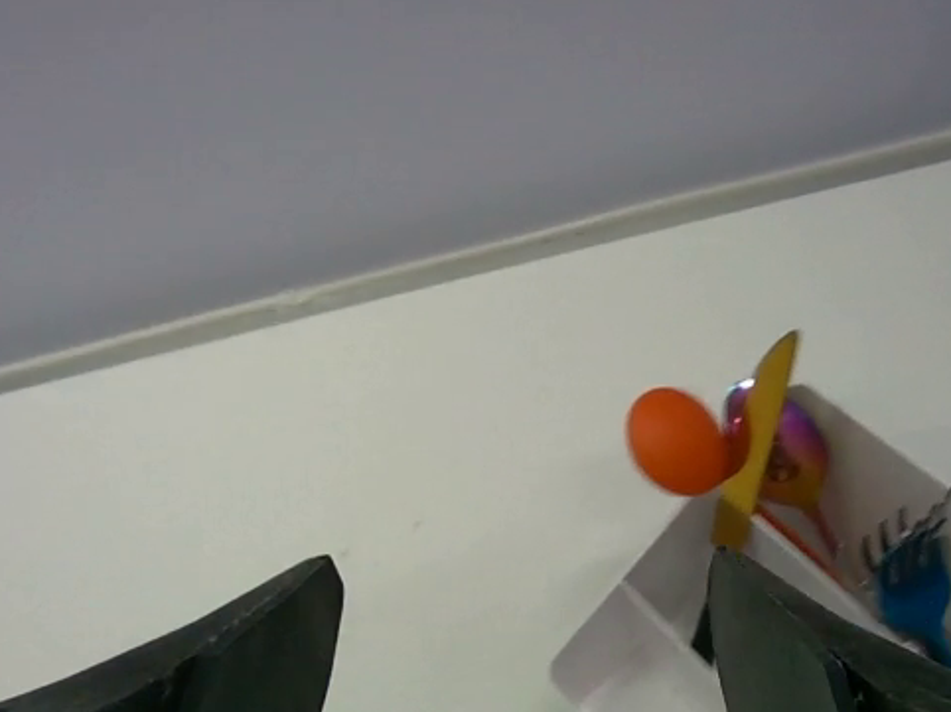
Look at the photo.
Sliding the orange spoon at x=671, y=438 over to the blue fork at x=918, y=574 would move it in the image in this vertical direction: down.
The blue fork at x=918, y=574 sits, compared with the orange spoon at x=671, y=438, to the right in the photo.
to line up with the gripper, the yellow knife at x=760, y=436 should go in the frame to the left.
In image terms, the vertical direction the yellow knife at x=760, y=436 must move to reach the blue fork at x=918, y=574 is down.
